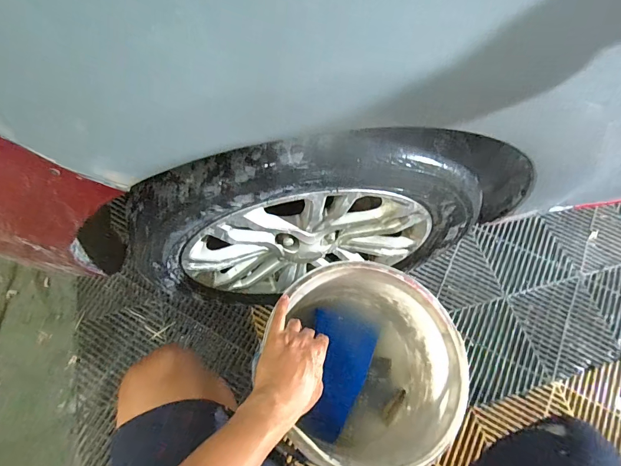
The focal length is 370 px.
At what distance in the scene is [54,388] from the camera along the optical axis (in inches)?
29.79

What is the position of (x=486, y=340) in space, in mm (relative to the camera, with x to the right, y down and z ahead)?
(398, 246, 892)

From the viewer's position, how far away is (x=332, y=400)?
2.366 ft

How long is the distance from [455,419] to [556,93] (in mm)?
429

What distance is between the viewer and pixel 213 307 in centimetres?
84.3

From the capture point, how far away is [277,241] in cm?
60.5

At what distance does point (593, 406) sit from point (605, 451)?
0.47 metres

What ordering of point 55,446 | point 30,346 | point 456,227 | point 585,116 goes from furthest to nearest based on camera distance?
point 30,346 > point 55,446 > point 456,227 > point 585,116

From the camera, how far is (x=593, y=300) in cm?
95.6

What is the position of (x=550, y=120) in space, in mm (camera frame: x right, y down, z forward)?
(220, -104, 363)

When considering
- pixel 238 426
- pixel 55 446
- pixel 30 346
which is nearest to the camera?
pixel 238 426

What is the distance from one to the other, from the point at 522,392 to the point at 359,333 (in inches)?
15.86

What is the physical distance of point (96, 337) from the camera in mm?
799

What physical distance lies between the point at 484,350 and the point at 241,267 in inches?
23.56

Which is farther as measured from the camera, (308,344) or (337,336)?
(337,336)

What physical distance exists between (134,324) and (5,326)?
0.32 meters

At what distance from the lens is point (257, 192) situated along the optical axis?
0.41 m

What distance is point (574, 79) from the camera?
12.41 inches

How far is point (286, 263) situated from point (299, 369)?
24.3cm

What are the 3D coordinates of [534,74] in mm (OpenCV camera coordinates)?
(174, -125, 307)

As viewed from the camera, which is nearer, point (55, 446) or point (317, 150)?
point (317, 150)

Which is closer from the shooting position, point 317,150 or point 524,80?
point 524,80

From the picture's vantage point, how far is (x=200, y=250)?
1.862 ft
